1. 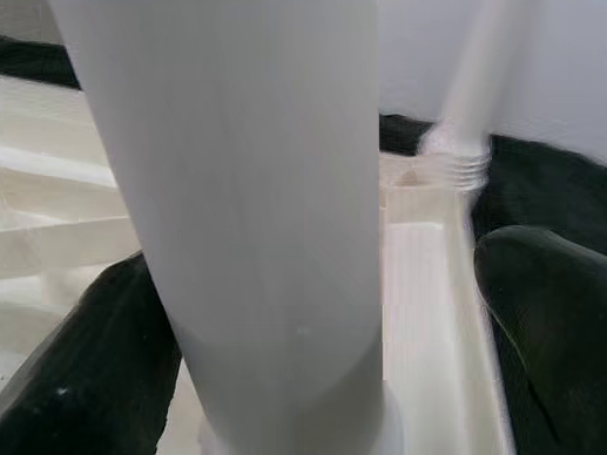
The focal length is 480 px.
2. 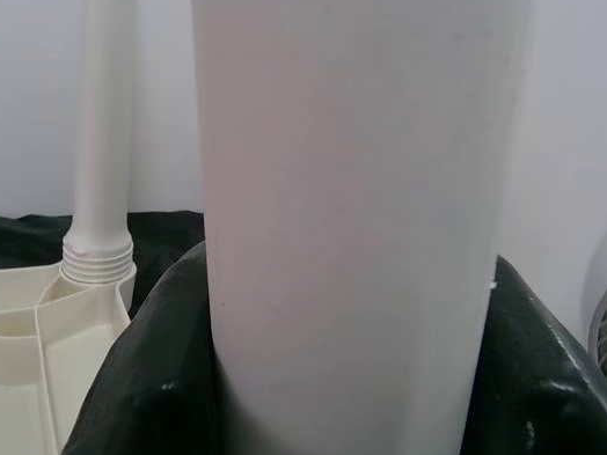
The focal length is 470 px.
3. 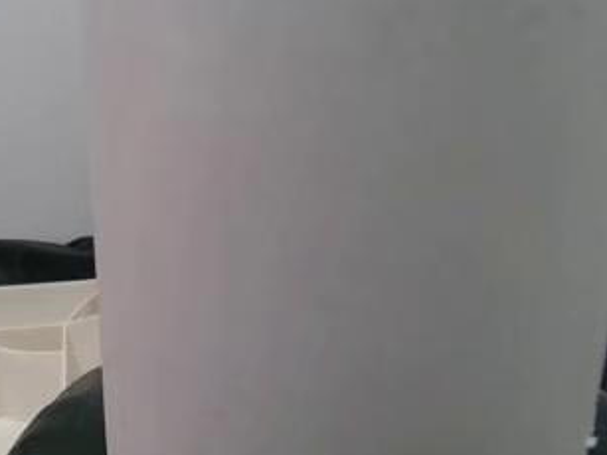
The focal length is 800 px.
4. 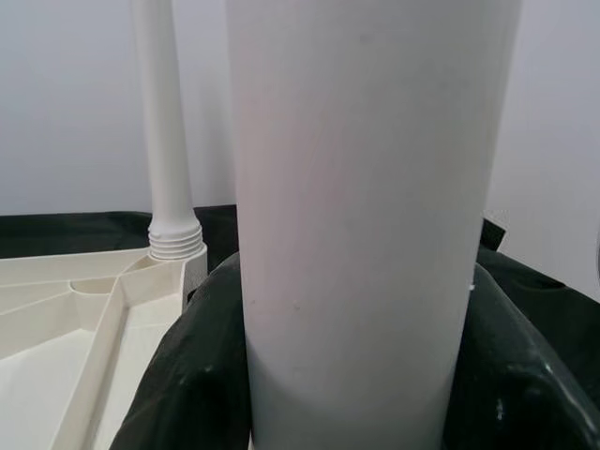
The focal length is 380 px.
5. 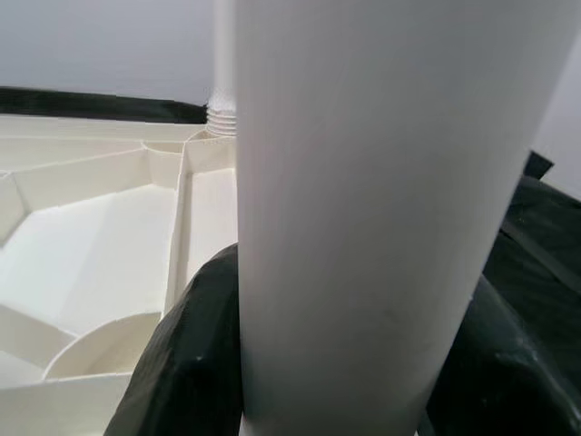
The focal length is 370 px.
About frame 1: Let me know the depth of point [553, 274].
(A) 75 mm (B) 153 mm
(A) 75 mm

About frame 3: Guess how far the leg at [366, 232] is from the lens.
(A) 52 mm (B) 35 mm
(A) 52 mm

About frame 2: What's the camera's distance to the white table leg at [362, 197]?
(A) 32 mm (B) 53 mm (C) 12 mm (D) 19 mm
(B) 53 mm

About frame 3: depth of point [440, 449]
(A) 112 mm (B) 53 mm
(B) 53 mm

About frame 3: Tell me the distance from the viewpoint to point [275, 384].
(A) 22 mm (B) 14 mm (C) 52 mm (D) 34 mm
(C) 52 mm

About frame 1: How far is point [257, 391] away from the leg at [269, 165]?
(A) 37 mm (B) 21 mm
(A) 37 mm

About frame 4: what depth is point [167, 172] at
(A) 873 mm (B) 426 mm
(B) 426 mm

